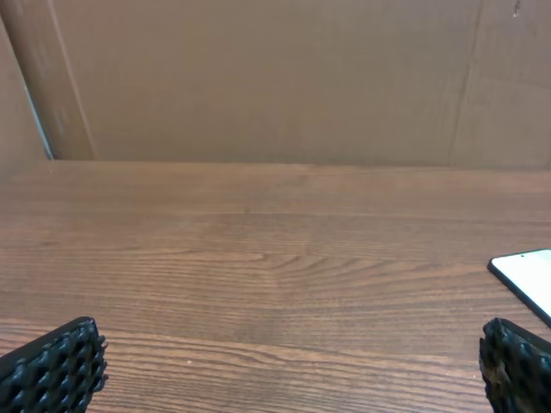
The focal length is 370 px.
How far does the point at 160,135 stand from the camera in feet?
2.214

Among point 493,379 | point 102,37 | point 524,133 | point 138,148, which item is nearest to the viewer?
point 493,379

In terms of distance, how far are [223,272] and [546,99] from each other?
1.680 feet

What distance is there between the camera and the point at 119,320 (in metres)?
0.338

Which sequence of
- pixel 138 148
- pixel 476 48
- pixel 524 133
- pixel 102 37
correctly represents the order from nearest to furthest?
pixel 476 48 → pixel 524 133 → pixel 102 37 → pixel 138 148

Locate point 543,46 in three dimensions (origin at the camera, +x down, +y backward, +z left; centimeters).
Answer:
(-21.5, -49.0, -36.0)

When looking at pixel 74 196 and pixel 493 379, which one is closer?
pixel 493 379

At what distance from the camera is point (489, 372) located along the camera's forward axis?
0.299ft

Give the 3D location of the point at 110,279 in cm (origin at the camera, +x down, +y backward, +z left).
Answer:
(7.6, -38.9, 17.1)

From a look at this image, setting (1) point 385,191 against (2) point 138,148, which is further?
(2) point 138,148

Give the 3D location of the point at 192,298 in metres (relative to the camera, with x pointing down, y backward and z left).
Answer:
(0.089, -0.358, 0.080)

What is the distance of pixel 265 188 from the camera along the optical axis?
55.1 centimetres

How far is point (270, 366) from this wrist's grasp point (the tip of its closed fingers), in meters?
0.211

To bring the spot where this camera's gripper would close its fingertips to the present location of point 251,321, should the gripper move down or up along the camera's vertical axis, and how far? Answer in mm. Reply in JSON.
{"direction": "down", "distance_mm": 67}

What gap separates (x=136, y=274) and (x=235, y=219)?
0.140 m

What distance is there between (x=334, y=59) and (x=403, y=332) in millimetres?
401

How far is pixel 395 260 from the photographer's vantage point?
39.0cm

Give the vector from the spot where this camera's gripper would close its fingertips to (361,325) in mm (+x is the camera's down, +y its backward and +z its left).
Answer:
(68, -223, -73)

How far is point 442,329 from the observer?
0.308 metres

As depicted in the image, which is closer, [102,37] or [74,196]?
[74,196]

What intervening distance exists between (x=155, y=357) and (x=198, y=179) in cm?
33.6

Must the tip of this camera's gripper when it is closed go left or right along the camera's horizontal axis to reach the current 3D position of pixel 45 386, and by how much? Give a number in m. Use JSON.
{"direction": "left", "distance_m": 0.044}

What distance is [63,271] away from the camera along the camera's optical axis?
0.406 metres

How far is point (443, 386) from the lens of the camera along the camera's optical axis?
264 mm

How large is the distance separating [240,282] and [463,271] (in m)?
0.224

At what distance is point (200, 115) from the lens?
63.5 centimetres

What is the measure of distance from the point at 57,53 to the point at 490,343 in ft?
2.510
